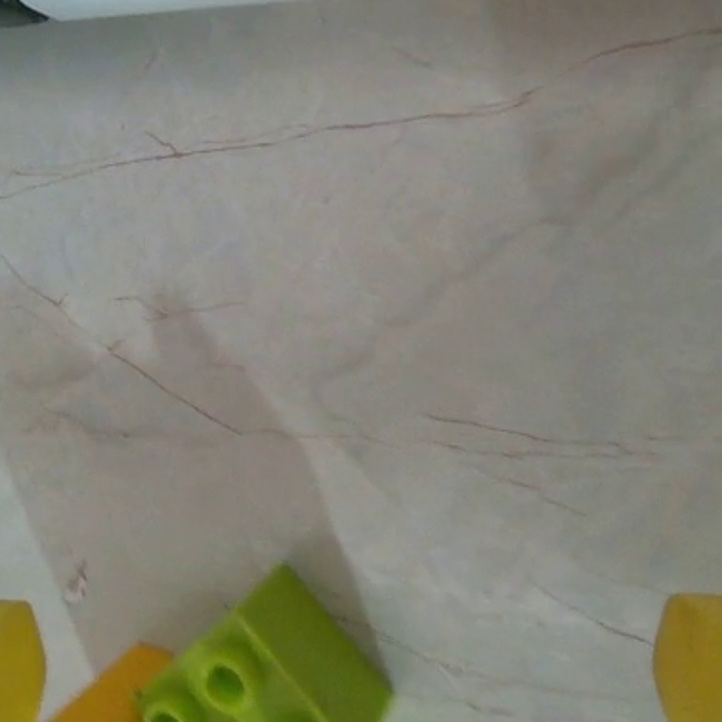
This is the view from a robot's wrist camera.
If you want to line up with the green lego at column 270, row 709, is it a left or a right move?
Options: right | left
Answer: left
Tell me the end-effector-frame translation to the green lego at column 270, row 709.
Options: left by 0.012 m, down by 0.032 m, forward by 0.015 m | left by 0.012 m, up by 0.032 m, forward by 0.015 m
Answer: left by 0.012 m, down by 0.032 m, forward by 0.015 m
